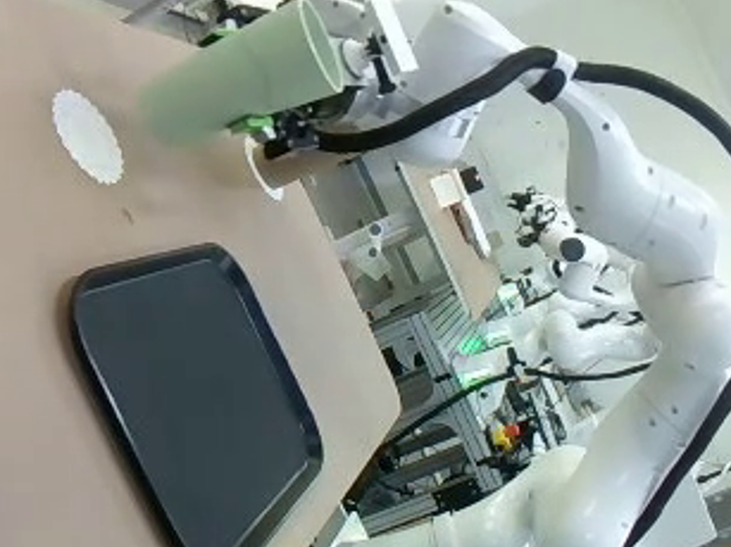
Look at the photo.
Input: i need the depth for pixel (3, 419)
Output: 49 centimeters
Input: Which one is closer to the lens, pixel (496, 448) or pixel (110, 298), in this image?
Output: Pixel (110, 298)
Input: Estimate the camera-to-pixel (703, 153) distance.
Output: 499 centimeters
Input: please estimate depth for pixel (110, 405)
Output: 58 centimeters
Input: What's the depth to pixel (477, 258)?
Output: 297 centimeters
